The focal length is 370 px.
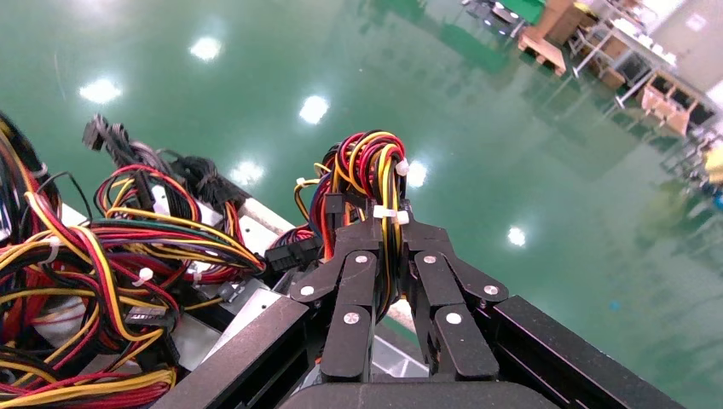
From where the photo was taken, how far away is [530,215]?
247.6cm

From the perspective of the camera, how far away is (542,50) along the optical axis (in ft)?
16.229

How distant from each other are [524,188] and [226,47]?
2.200 m

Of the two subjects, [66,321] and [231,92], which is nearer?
[66,321]

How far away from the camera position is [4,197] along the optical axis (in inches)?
7.15

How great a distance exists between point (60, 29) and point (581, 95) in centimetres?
526.3

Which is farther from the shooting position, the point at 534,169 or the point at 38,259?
the point at 534,169

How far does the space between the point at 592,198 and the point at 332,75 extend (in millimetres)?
2314

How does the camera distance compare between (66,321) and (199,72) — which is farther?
(199,72)

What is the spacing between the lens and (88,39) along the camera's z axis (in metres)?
1.782

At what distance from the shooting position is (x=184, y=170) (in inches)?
15.45

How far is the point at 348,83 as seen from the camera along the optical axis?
8.439 feet

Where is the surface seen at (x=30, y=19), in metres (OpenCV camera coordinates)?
(-1.530, -0.868, 1.694)

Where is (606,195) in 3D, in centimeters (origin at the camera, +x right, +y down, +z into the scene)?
(209.7, -11.1, 319.2)

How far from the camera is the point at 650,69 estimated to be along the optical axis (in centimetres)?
536.5

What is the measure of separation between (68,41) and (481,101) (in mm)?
2913

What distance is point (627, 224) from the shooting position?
3.007 m
